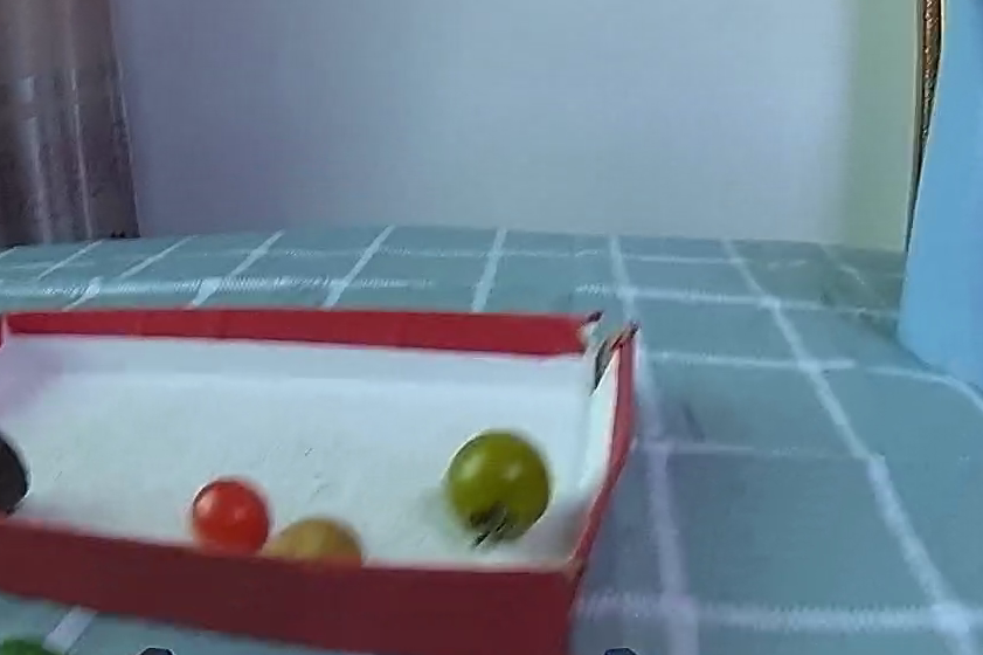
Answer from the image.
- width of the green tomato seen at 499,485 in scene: 3.1 cm
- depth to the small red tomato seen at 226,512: 27.2 cm
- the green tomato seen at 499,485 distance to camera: 26.2 cm
